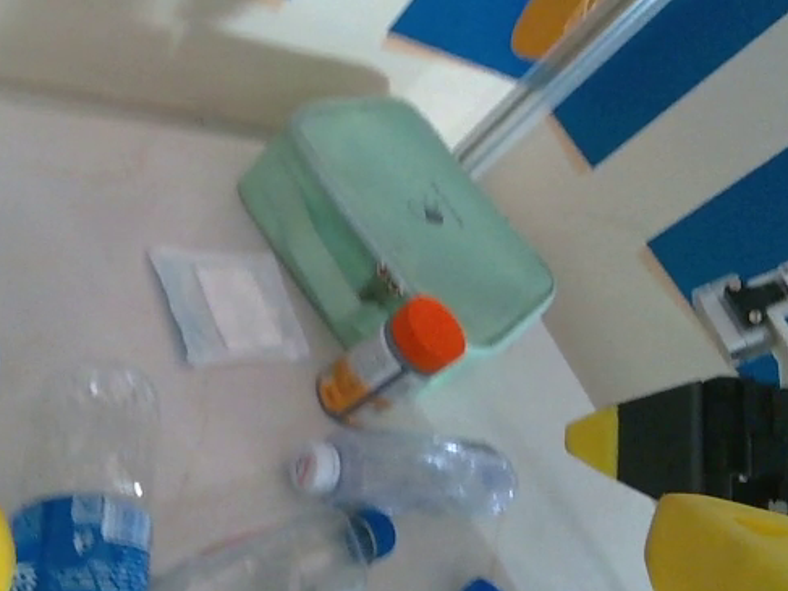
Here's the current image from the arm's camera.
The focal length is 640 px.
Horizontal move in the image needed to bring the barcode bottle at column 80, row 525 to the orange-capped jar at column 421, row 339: right.
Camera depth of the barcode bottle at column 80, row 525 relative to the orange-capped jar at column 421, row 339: closer.
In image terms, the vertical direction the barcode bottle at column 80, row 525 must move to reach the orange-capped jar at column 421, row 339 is up.
